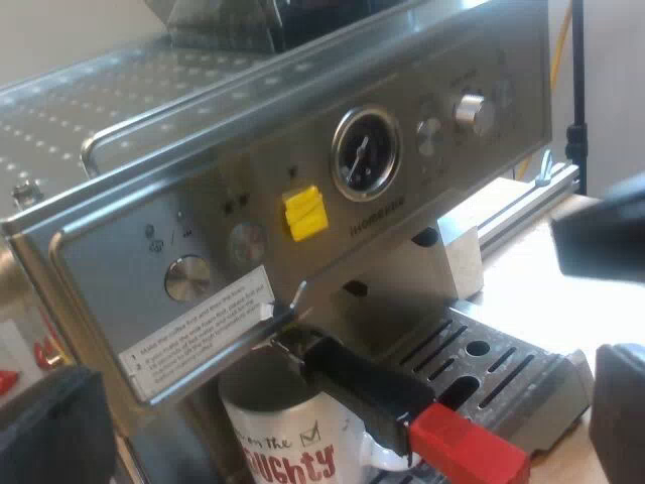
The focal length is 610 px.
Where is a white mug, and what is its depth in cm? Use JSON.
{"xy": [287, 450], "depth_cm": 35.2}
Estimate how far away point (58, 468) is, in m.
0.103
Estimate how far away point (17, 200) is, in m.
0.204
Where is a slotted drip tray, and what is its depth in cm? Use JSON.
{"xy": [494, 368], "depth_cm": 45.9}
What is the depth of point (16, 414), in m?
0.096
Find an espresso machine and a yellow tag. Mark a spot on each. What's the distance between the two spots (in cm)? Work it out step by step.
Espresso machine: at (303, 171), depth ~ 26.5 cm
Yellow tag: at (304, 212), depth ~ 26.9 cm
Gap across the image ~ 1.7 cm
Depth gap = 26.9 - 26.5 = 0.4 cm
Distance = sqrt(gap across the image**2 + depth gap**2) = sqrt(1.7**2 + 0.4**2) = 1.7 cm
